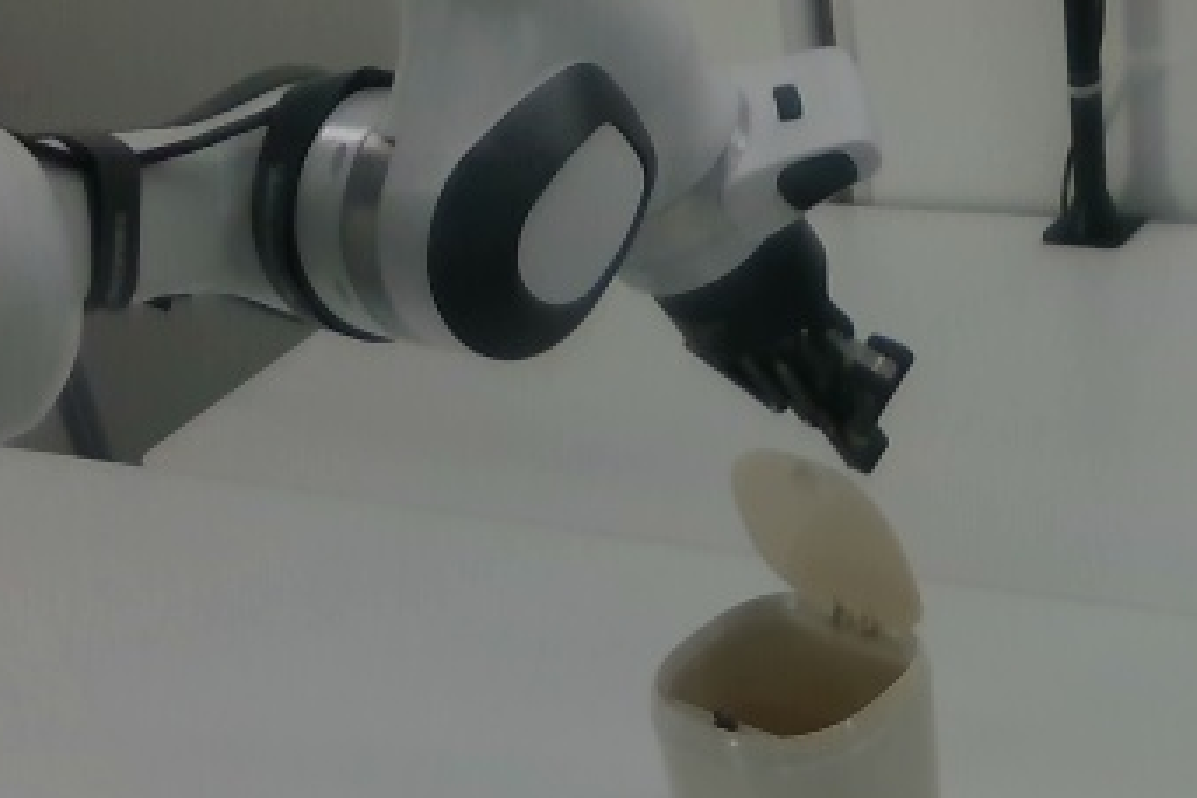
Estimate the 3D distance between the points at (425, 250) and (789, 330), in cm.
21.1
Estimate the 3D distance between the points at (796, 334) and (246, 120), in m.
0.253
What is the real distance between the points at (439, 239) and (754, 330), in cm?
19.5
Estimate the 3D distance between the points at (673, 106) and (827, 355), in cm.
15.4
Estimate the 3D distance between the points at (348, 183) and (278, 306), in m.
0.080
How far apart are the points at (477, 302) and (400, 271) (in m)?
0.030
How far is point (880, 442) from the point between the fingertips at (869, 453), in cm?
1.7
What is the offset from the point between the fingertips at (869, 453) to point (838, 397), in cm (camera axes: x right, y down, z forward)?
-1.7, -2.2, -4.0
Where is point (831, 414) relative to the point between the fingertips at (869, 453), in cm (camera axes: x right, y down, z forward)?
-2.0, -1.3, -5.2
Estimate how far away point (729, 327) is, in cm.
91.7
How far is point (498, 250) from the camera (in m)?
0.763
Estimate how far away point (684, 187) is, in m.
0.848
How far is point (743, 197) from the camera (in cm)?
85.9
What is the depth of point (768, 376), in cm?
98.6
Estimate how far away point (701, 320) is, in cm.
91.5
